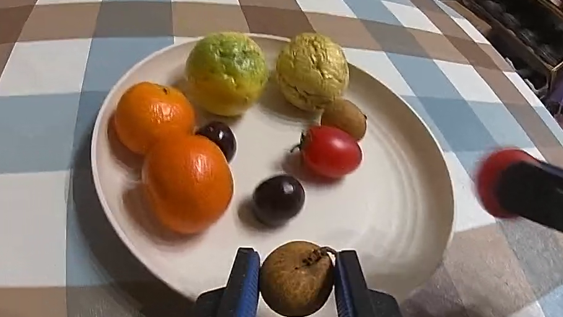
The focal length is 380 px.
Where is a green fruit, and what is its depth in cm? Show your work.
Pixel: (225, 65)
Endpoints: (223, 32), (231, 115)
Size in the image = sqrt((231 - 223)^2 + (115 - 32)^2) = 83 px
Physical size ≈ 5.3 cm
Depth = focal length * physical size / size in the image = 380 * 5.3 / 83 = 24.3 cm
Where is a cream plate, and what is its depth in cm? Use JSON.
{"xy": [391, 211], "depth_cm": 24.5}
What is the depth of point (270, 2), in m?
0.41
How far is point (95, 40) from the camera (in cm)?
28.5
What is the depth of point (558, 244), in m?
0.28
